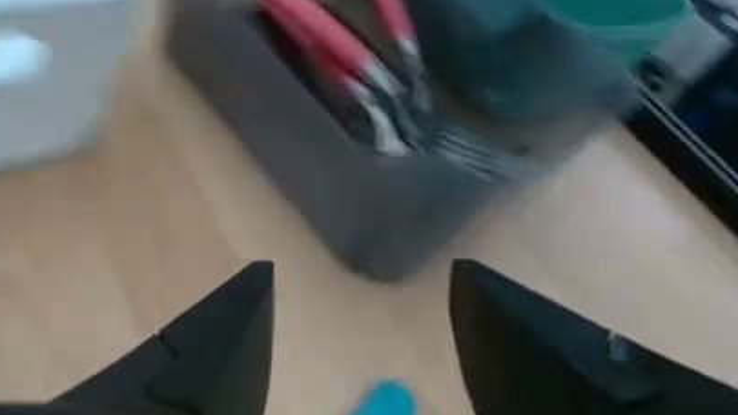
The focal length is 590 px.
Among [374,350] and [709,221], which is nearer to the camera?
[374,350]

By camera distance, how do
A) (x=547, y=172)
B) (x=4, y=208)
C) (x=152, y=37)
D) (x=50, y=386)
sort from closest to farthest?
(x=50, y=386), (x=4, y=208), (x=152, y=37), (x=547, y=172)

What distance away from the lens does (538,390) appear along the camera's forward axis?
0.255ft

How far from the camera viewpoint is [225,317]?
79mm

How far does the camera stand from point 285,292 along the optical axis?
0.752ft

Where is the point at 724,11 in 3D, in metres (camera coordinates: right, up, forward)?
(1.286, 0.718, 2.262)

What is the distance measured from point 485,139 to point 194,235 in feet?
0.619

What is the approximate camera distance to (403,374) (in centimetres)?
22.9

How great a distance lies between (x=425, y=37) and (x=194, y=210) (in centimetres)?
18.7

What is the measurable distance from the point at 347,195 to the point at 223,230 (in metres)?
0.052

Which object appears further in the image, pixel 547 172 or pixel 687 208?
pixel 687 208

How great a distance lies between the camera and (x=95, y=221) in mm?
212

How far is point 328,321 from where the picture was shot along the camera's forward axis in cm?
22.9

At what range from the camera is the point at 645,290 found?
0.318 meters

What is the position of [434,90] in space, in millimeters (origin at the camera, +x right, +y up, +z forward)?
(37, 69, 351)

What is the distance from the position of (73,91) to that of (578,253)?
24.9 centimetres

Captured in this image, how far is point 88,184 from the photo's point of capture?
0.721 feet

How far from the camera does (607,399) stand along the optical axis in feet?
0.211

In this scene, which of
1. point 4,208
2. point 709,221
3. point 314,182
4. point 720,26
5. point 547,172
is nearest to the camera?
point 4,208

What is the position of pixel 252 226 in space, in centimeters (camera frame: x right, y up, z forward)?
(-4.9, -0.8, 24.1)

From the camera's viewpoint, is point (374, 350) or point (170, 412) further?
point (374, 350)

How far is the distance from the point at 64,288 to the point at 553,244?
22.9 centimetres

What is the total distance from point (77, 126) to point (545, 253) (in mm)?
224
